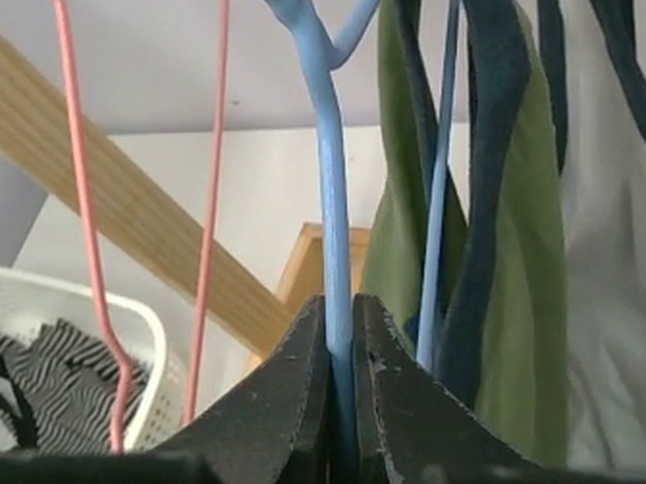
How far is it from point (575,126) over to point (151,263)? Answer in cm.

29.9

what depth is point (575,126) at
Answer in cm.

36.8

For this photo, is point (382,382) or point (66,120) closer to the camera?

point (382,382)

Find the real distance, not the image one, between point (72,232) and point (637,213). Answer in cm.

79.2

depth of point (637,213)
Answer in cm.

30.4

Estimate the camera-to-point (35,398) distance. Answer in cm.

80.4

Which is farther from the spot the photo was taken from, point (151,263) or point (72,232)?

point (72,232)

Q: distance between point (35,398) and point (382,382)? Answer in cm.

78.3

